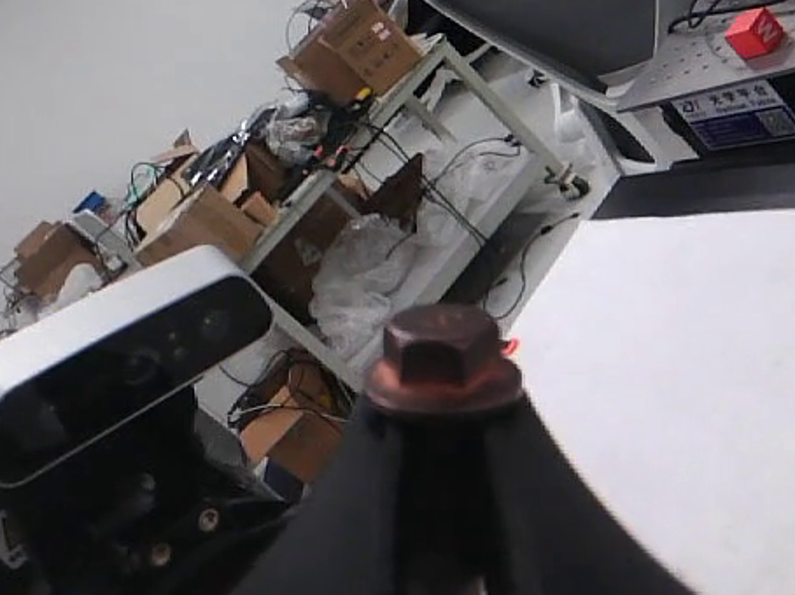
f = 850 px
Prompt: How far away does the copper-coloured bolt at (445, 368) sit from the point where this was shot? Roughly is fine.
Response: about 0.10 m

